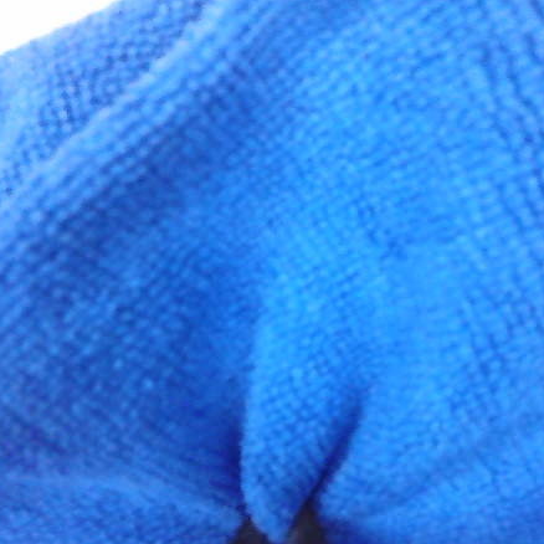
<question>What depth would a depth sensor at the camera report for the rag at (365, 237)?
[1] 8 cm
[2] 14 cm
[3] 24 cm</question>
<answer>[1] 8 cm</answer>
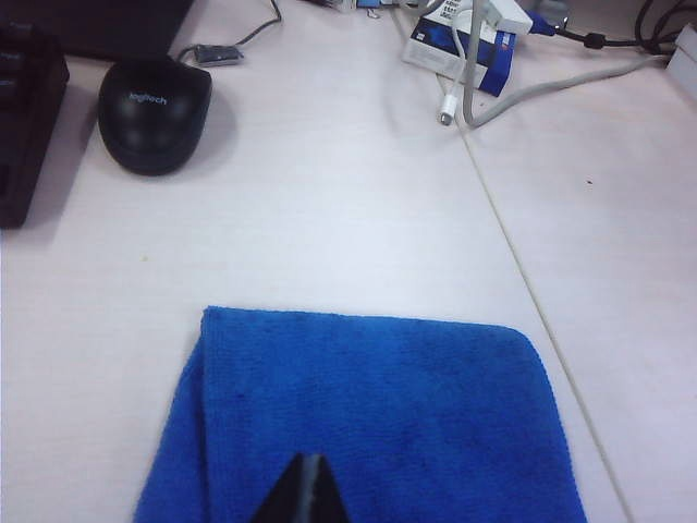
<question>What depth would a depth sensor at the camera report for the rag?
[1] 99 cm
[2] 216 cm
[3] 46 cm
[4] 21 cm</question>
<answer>[4] 21 cm</answer>
